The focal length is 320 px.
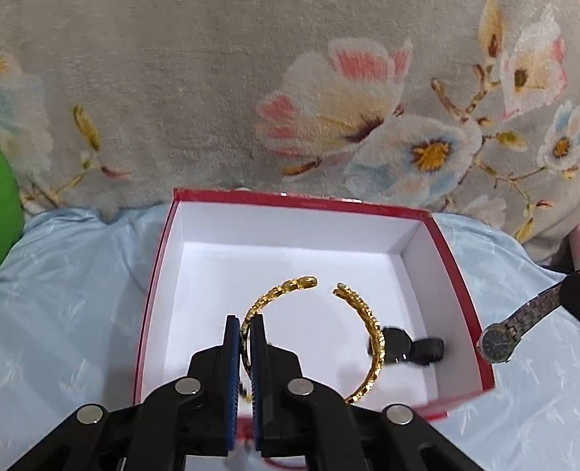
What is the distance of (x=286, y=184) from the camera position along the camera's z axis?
0.458m

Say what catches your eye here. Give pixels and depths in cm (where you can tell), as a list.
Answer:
- red box (457, 288): 33.3 cm
- gold watch band (371, 325)
- black watch (408, 345): 33.7 cm
- grey flowered blanket (244, 60): 30.3 cm
- blue sheet (11, 345): 24.5 cm

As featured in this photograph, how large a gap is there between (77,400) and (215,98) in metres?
0.363

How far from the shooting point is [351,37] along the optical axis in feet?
0.946

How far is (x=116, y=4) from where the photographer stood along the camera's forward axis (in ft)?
0.735

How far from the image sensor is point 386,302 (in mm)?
399

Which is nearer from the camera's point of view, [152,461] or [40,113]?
[152,461]

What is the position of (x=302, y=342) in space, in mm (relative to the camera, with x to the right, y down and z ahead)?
(16, 118, 339)

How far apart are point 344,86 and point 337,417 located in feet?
1.147

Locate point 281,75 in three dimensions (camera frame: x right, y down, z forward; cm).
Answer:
(-0.5, -17.6, 32.1)

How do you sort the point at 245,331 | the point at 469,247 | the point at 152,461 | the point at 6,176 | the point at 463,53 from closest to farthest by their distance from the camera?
the point at 152,461
the point at 245,331
the point at 463,53
the point at 6,176
the point at 469,247

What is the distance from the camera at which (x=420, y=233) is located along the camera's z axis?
16.39 inches

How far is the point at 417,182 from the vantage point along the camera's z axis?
0.477 m

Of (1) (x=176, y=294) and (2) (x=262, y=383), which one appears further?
(1) (x=176, y=294)

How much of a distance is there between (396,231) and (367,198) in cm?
9.8

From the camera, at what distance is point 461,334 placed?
1.019 ft

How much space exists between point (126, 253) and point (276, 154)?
0.775 feet

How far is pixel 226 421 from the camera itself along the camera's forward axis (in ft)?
0.228
